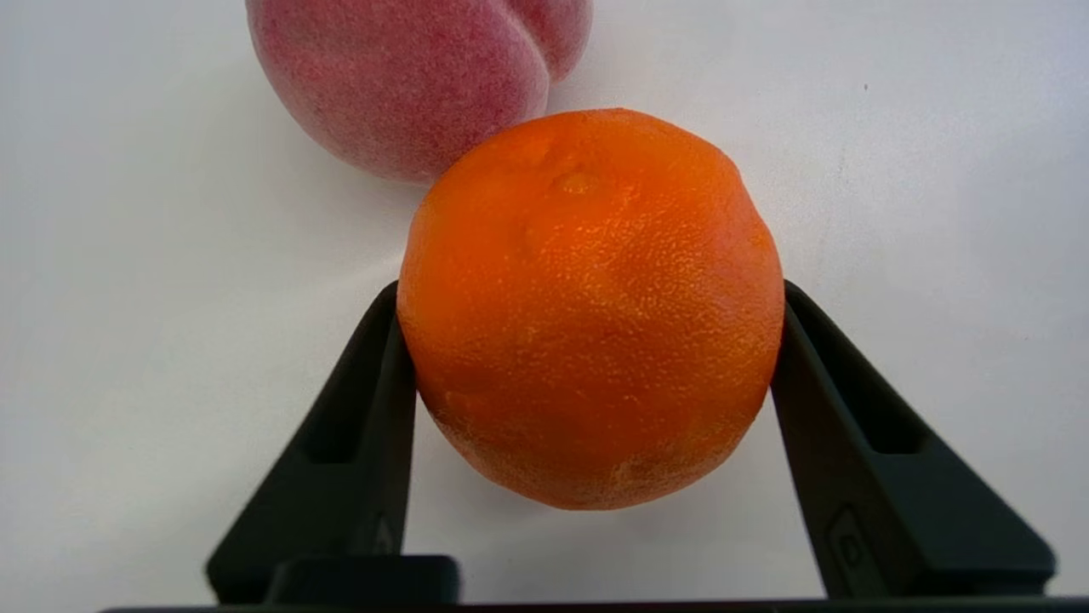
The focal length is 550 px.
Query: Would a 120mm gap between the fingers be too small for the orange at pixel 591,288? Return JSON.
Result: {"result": false}
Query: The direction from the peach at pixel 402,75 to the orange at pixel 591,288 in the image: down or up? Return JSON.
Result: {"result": "down"}
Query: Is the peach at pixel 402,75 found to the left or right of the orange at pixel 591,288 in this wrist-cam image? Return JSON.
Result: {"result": "left"}
